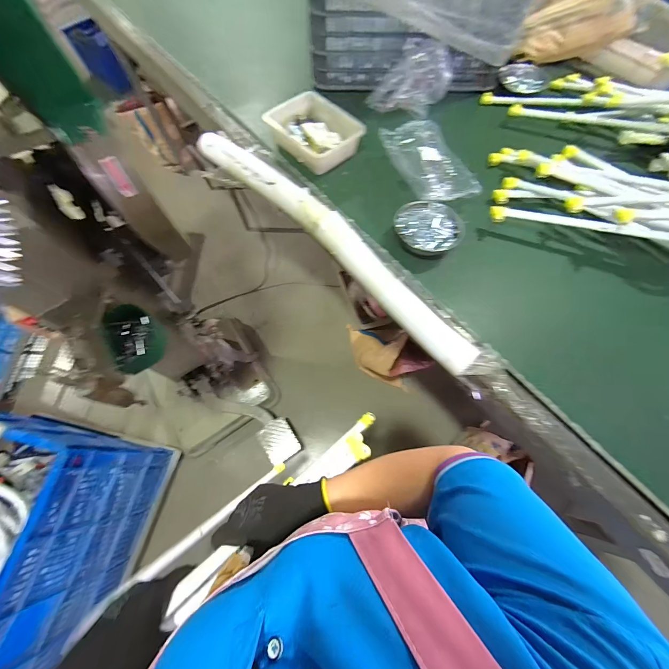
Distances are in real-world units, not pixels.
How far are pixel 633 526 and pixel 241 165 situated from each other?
3.841 feet

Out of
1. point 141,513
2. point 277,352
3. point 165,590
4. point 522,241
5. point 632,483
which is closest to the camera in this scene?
point 165,590

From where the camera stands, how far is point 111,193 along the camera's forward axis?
574mm

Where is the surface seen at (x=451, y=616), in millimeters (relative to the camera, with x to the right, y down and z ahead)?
(66, 161, 170)

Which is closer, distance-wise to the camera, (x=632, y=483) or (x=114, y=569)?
(x=632, y=483)

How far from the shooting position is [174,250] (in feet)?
2.683

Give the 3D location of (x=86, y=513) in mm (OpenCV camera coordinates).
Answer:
(-845, 612, 1020)

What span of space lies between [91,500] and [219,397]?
0.529 meters

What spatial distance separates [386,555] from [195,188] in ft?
7.824

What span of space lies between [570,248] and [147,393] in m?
1.707

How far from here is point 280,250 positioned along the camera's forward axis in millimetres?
1716

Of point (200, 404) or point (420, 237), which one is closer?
point (420, 237)

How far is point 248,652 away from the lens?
0.186 metres

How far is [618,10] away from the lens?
2.932 ft

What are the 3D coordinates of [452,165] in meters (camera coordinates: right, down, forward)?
(0.308, -0.441, 0.781)

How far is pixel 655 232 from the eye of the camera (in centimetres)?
68.0

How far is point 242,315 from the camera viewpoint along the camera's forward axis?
169.3 centimetres

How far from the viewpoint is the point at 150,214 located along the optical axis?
2.094ft

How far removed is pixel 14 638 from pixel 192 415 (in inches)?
27.72

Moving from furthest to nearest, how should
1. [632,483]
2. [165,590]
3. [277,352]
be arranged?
1. [277,352]
2. [632,483]
3. [165,590]

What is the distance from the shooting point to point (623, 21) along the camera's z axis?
917mm

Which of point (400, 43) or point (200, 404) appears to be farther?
point (200, 404)

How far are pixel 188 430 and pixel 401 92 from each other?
1453mm
